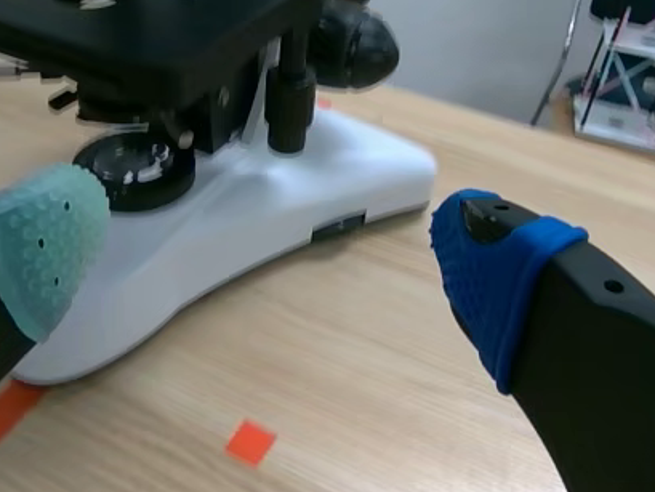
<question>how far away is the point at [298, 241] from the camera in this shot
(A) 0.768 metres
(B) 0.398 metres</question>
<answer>B</answer>
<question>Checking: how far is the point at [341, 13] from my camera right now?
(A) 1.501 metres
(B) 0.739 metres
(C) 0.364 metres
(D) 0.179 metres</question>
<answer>C</answer>
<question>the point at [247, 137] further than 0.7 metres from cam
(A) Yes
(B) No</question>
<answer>B</answer>
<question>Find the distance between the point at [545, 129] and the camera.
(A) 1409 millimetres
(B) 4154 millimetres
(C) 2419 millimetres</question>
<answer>A</answer>
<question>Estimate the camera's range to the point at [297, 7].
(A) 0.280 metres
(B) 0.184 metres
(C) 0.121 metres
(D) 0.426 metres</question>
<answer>A</answer>
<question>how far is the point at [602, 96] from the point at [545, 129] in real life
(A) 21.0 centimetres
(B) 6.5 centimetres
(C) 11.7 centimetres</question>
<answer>A</answer>
